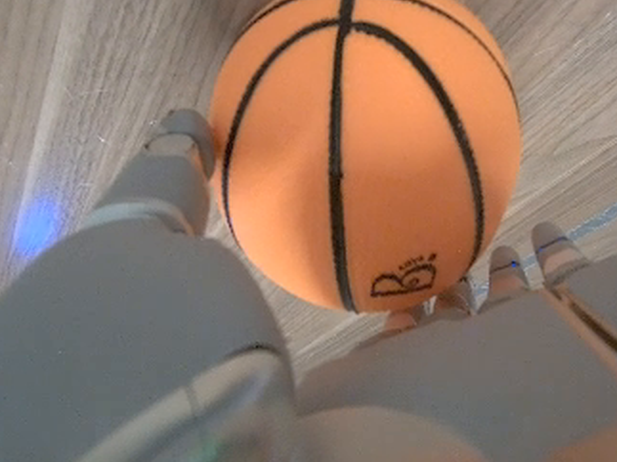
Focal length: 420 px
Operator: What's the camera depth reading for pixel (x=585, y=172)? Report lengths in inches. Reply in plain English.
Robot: Relative to the camera, pixel (x=585, y=172) sits at a depth of 10.5 inches.
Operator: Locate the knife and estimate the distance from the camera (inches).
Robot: I can't answer that: there isn't a knife in the photo.
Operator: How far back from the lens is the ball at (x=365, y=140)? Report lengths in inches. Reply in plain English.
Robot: Measured from the camera, the ball at (x=365, y=140) is 4.1 inches away.
